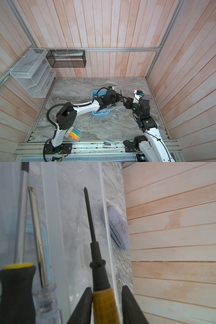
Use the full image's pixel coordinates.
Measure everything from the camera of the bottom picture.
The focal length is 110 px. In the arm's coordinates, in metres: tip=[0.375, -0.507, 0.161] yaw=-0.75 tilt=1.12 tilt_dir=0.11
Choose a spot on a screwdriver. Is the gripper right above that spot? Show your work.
Screwdriver: pixel (103, 307)
Spot straight below the gripper: (105, 293)
Gap right in the picture ≈ -0.011 m
Gap up in the picture ≈ -0.006 m
Picture right, in the arm's axes = (cos(yaw), sin(yaw)) = (cos(-0.75), sin(-0.75)) = (0.732, -0.682)
Picture up, in the arm's axes = (-sin(yaw), cos(yaw)) = (0.682, 0.732)
Move = gap right × picture right + gap up × picture up = -0.011 × (0.732, -0.682) + (-0.006) × (0.682, 0.732) = (-0.012, 0.003) m
Goal = tip + move = (0.375, -0.507) + (-0.012, 0.003) = (0.363, -0.504) m
Length of the move = √((-0.012)² + 0.003²) = 0.012 m
Lined up (within 0.02 m)? 0.012 < 0.02, so yes
